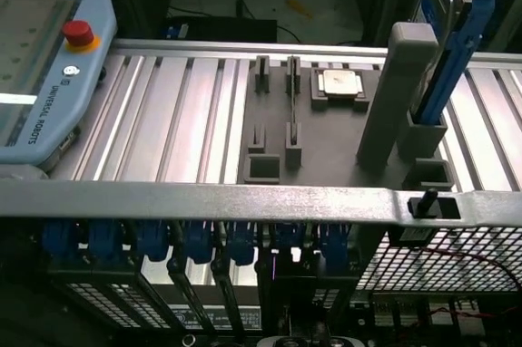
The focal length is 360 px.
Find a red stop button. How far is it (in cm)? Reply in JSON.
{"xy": [77, 32], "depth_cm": 39.1}
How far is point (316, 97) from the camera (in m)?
0.395
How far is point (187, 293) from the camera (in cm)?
18.7
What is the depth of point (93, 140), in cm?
37.4
